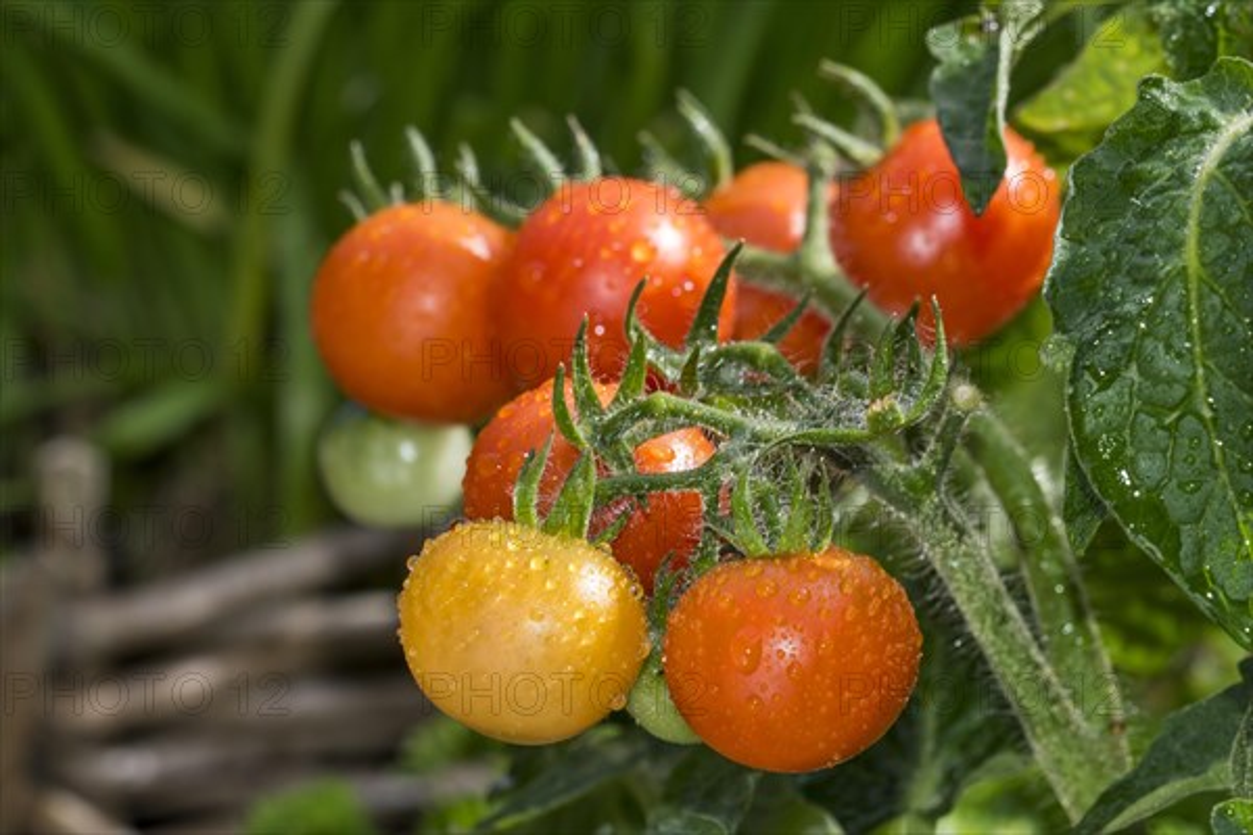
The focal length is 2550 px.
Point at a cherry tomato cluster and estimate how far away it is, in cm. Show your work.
Pixel: (575, 593)
Opposite edges: (462, 719), (926, 124)
Size in pixels = √((926 − 462)² + (719 − 124)²) = 755 px
True size ≈ 9.4 cm
Distance = focal length × true size ÷ size in pixels = 2550 × 9.4 ÷ 755 = 31.7 cm
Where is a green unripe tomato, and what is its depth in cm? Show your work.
Pixel: (391, 468)
Opposite edges: (318, 458), (462, 474)
Size in pixels = √((462 − 318)² + (474 − 458)²) = 145 px
True size ≈ 2.1 cm
Distance = focal length × true size ÷ size in pixels = 2550 × 2.1 ÷ 145 = 36.9 cm
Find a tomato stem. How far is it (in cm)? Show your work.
Pixel: (1009, 633)
Opposite edges: (917, 470), (1097, 792)
Size in pixels = √((1097 − 917)² + (792 − 470)²) = 369 px
True size ≈ 4.7 cm
Distance = focal length × true size ÷ size in pixels = 2550 × 4.7 ÷ 369 = 32.5 cm
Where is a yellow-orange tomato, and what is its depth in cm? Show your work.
Pixel: (792, 658)
Opposite edges: (667, 677), (921, 639)
Size in pixels = √((921 − 667)² + (677 − 639)²) = 257 px
True size ≈ 3.0 cm
Distance = focal length × true size ÷ size in pixels = 2550 × 3.0 ÷ 257 = 29.8 cm
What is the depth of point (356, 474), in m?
0.38
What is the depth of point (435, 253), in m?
0.35
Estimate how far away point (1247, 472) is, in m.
0.30
